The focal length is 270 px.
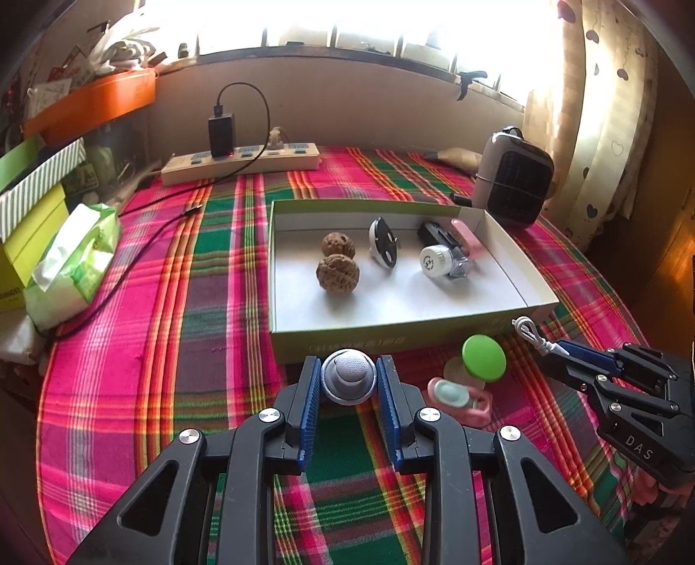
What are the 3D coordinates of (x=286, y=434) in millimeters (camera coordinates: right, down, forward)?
(-18, 42, 72)

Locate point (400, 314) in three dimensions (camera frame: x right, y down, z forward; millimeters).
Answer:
(40, 14, 198)

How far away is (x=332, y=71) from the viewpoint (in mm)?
389

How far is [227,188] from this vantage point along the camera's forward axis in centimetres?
31.6

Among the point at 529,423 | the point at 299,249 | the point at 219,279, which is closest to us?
the point at 529,423

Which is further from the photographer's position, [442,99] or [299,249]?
[442,99]

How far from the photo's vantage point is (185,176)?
0.320 m

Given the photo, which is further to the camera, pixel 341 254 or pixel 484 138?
pixel 484 138

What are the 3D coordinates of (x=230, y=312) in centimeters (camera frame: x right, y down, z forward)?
(-8.5, 1.2, 18.1)

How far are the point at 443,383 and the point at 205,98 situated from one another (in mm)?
590

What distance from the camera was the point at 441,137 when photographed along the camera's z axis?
52.4 cm

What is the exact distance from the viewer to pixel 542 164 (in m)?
0.258

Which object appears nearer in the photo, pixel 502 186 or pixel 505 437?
pixel 505 437

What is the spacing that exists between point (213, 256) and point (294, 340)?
13.6 cm

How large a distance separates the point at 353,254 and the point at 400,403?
0.503 feet

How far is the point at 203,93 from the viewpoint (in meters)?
0.353

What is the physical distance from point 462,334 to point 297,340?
11.2 centimetres

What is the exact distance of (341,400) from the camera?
10.5 cm

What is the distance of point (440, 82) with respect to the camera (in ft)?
1.392

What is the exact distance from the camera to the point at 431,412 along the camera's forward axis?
0.256ft

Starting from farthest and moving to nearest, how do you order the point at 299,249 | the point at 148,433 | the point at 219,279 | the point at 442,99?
the point at 442,99 → the point at 299,249 → the point at 219,279 → the point at 148,433

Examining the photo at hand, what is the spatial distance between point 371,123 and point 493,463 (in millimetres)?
593

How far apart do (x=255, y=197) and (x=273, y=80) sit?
0.310 m
